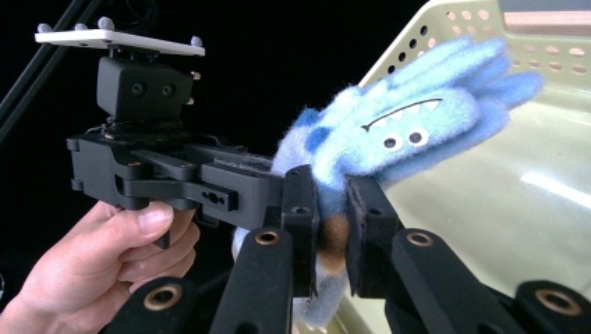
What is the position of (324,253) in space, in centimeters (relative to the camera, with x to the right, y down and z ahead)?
(0.9, 2.6, 8.9)

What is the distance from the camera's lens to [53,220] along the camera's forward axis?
741 mm

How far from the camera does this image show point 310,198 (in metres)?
0.079

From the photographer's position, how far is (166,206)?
14.9 centimetres

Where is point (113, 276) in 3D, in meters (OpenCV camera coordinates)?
(-0.106, 0.064, 0.175)

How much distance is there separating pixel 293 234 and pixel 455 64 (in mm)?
65

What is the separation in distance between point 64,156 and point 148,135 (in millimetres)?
692

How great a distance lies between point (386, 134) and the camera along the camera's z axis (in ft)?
0.275

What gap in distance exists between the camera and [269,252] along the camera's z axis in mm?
60

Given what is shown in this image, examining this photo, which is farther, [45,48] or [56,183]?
[56,183]

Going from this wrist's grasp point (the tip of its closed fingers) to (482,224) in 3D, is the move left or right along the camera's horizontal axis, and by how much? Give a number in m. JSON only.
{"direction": "right", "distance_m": 0.131}

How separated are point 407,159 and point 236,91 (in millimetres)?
756

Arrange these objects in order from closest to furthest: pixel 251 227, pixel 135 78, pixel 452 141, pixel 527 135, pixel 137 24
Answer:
1. pixel 452 141
2. pixel 251 227
3. pixel 135 78
4. pixel 527 135
5. pixel 137 24

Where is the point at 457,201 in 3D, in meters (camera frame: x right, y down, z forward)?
(0.133, 0.028, 0.246)

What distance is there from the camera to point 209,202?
132mm

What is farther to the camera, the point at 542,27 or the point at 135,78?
the point at 542,27

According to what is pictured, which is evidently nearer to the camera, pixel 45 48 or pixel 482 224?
pixel 482 224

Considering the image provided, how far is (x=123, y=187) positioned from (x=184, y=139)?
0.180 feet

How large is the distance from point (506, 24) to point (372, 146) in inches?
8.84

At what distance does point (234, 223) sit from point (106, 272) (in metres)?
0.096

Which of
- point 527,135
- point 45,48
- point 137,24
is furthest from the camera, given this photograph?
point 137,24

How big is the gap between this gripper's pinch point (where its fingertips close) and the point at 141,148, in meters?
0.108

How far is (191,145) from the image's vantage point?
0.185 meters

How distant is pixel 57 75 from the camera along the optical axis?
0.638 metres

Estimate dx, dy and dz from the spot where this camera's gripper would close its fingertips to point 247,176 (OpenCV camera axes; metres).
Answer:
(-0.028, -0.003, 0.011)

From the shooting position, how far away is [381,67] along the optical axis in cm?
27.1

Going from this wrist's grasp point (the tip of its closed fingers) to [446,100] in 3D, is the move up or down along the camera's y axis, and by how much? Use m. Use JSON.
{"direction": "up", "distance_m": 0.024}
